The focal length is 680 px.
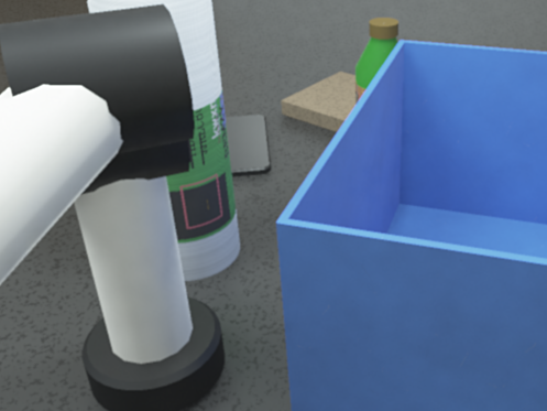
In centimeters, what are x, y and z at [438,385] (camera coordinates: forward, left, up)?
(37.5, -9.3, -10.1)

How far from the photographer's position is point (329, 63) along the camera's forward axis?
102.4 cm

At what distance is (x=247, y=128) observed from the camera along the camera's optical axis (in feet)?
2.721

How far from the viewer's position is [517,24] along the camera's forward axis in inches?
44.71

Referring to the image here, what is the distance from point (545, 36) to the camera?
1076 millimetres

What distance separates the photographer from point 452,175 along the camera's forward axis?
633 millimetres

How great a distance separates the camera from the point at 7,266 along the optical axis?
0.299 metres

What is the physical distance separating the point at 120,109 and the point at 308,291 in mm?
137

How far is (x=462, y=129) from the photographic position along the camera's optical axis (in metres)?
0.605

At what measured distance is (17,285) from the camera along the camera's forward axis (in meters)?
0.612

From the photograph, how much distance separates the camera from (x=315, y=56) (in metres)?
1.052

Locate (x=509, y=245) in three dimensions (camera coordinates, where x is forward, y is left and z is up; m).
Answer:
(0.600, -0.214, -0.036)

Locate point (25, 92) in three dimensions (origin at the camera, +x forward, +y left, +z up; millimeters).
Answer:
(319, 111, 51)
